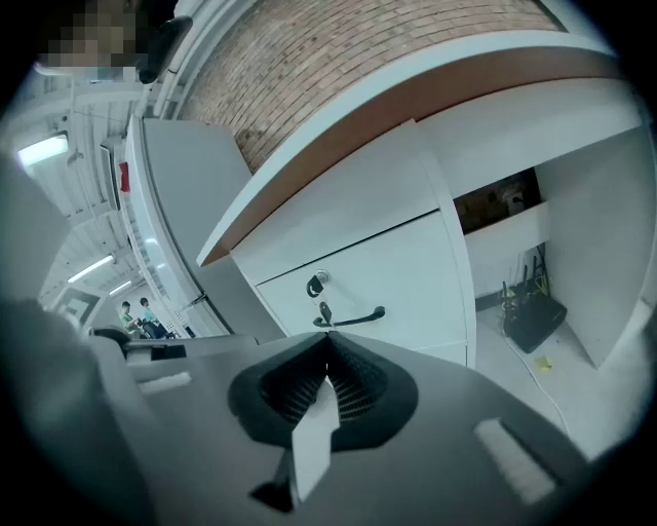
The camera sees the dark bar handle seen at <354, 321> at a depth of 0.187 m.
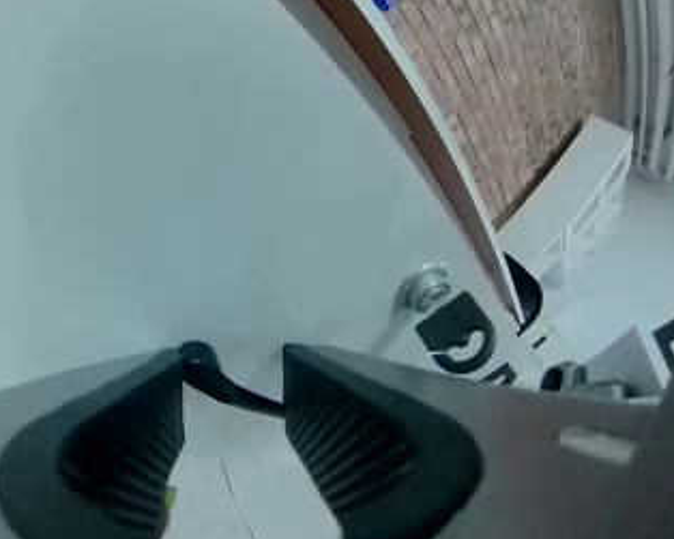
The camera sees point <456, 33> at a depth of 0.908 m.
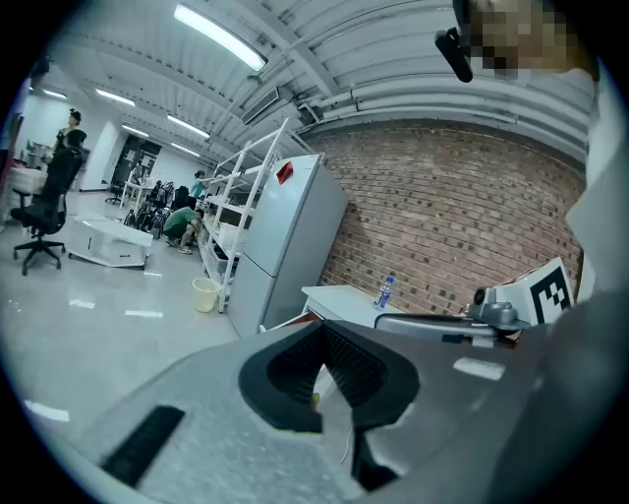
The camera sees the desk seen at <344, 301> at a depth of 0.779 m.
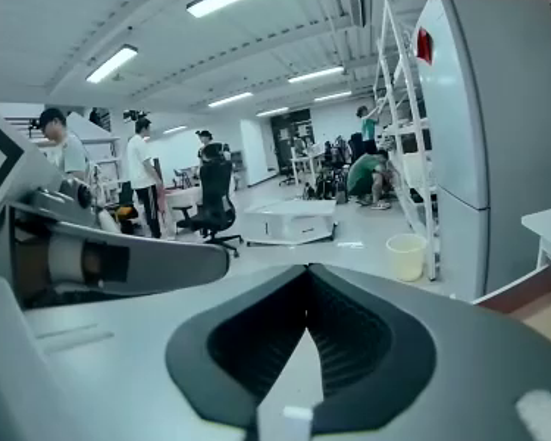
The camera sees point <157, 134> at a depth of 4.127 m.
